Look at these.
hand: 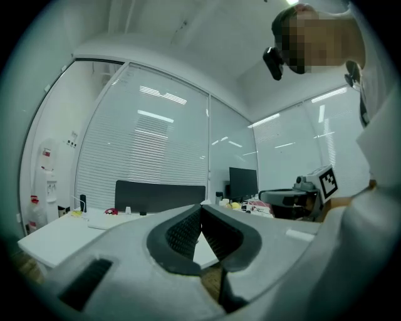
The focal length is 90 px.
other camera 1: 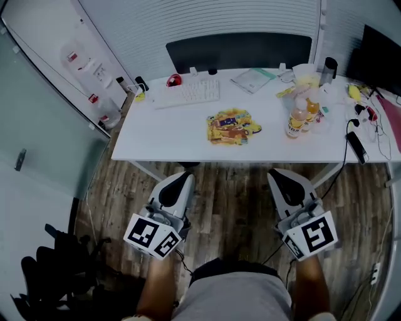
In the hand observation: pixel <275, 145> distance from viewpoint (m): 1.52
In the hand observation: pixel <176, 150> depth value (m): 0.92
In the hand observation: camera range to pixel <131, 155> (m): 0.69
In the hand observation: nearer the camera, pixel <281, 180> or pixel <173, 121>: pixel <173, 121>
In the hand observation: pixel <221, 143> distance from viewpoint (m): 1.30
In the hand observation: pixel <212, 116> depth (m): 1.31
